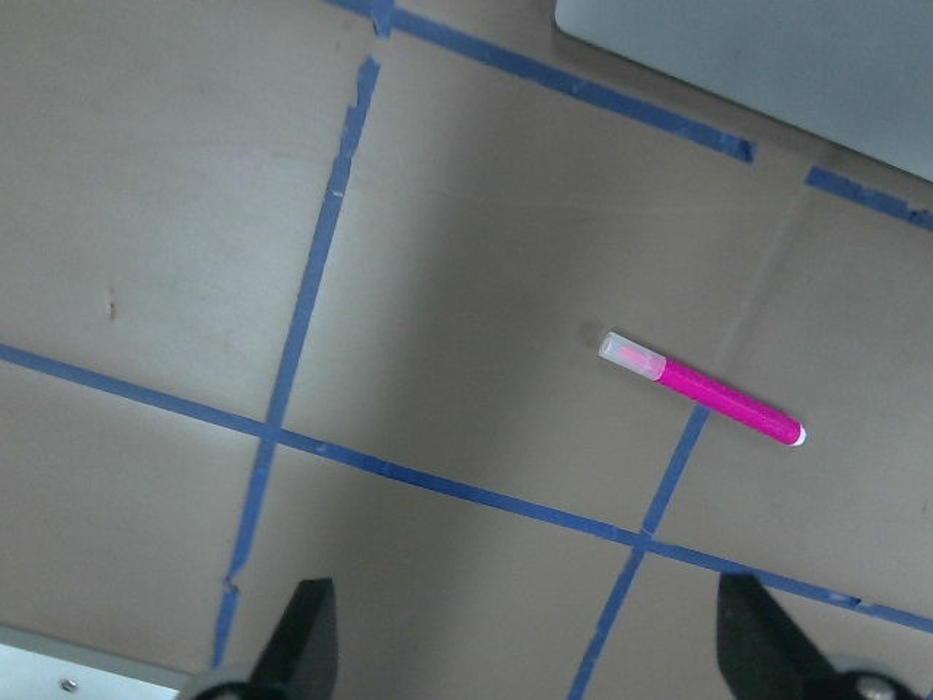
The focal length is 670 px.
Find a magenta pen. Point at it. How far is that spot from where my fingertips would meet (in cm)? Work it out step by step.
Where the fingertips would meet: pixel (522, 594), depth ≈ 16.0 cm
Magenta pen: pixel (617, 349), depth ≈ 41.8 cm
Forward = object depth - fingertip depth = 41.8 - 16.0 = 25.8 cm
Right of the fingertips ≈ 7.8 cm
Down from the fingertips ≈ -5.8 cm
Straight-line distance = √(forward² + right² + down²) = √(25.8² + 7.8² + (-5.8)²) = 27.6 cm
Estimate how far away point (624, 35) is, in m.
0.367
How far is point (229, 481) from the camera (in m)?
0.437
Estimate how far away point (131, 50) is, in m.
0.365
